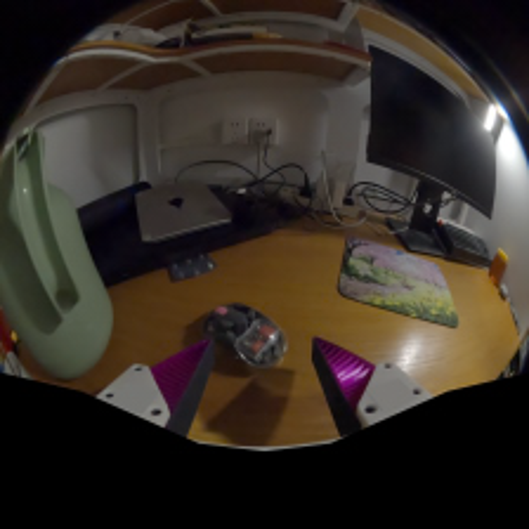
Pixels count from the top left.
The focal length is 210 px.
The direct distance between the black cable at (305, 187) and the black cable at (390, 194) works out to 324 millimeters.
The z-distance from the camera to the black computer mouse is 209 millimeters.
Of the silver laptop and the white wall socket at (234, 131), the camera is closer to the silver laptop.
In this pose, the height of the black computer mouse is 27 millimeters.
